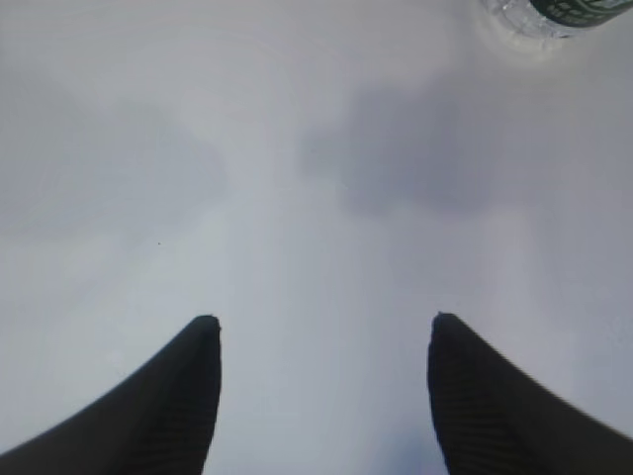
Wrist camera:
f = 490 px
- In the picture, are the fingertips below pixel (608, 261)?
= yes
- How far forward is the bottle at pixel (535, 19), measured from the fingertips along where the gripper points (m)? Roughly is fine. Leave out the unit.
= 0.15
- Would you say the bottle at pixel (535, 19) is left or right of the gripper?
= right
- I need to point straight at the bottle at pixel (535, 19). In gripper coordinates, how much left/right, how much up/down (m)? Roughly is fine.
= 0.10 right / 0.08 up
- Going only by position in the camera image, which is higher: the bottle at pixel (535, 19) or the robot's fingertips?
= the bottle at pixel (535, 19)
